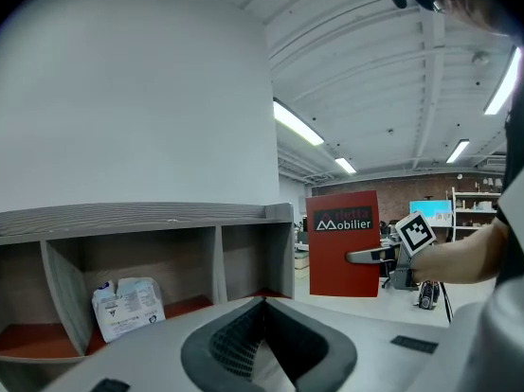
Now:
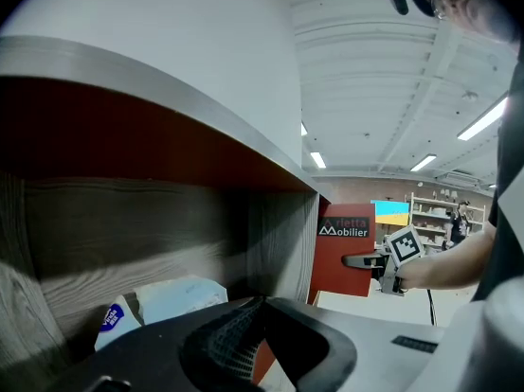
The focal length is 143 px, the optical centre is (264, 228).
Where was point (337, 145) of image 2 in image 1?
[363, 147]
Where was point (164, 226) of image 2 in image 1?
[136, 252]
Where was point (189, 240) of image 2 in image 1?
[151, 259]
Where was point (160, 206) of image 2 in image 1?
[133, 242]
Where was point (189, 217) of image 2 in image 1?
[150, 246]
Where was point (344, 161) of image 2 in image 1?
[374, 162]
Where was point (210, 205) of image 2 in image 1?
[164, 239]
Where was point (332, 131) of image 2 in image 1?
[352, 133]
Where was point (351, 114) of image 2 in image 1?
[366, 112]
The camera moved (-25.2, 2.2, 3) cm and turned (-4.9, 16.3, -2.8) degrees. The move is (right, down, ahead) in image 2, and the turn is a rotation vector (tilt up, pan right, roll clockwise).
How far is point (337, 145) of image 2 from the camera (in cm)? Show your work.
Same point in image 1: (363, 147)
Lens distortion: too large to triangulate
Estimated depth ≈ 311.7 cm
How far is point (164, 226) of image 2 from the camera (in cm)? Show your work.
Same point in image 1: (136, 252)
Lens distortion: too large to triangulate
Estimated depth ≈ 14.8 cm
